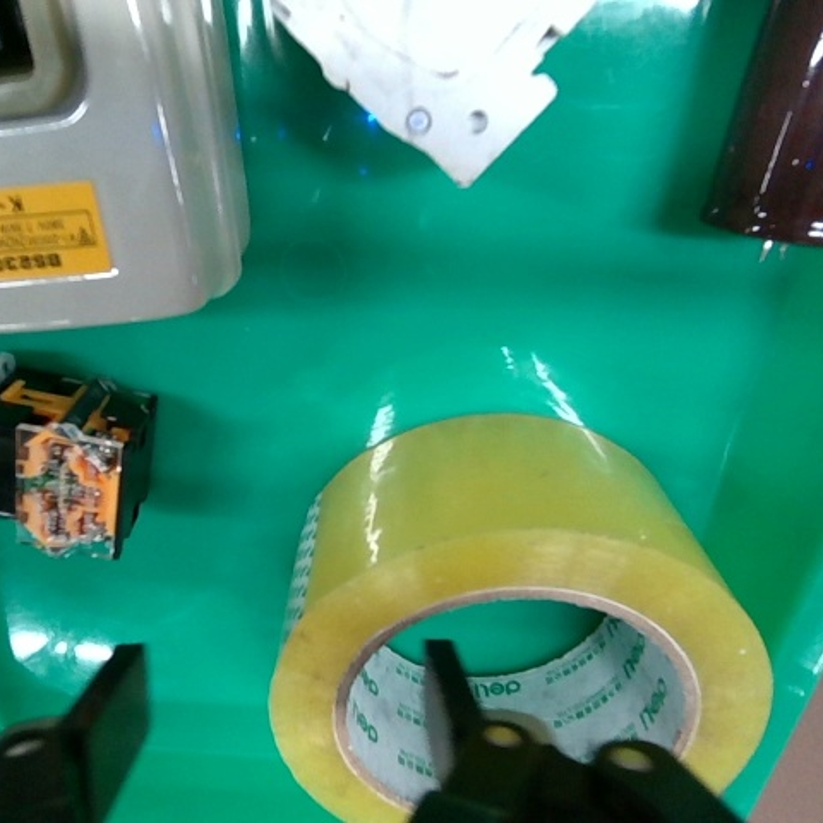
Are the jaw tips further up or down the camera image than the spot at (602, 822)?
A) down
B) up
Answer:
B
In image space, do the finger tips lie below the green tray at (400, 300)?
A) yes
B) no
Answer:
A
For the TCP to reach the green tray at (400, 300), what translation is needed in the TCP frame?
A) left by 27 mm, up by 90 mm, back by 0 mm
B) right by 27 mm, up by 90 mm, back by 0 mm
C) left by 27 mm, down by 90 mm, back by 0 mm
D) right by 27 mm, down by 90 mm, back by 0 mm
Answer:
B
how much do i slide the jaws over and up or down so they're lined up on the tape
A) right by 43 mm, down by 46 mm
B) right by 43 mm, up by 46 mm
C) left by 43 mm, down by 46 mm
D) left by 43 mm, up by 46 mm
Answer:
B
